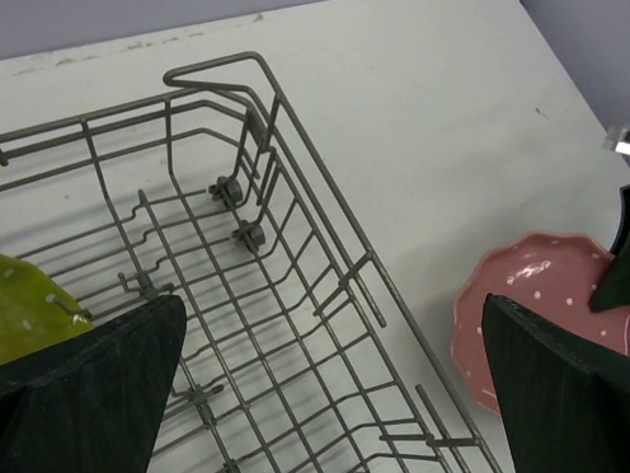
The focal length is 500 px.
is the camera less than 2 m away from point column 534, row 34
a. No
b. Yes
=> b
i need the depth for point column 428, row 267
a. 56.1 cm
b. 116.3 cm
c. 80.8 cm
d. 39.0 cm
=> a
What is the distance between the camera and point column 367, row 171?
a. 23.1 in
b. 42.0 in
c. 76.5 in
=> a
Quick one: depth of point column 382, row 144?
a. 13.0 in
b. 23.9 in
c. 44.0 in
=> b
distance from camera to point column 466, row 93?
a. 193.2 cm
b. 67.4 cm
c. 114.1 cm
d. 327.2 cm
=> b
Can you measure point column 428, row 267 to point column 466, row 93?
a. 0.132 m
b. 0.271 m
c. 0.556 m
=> b
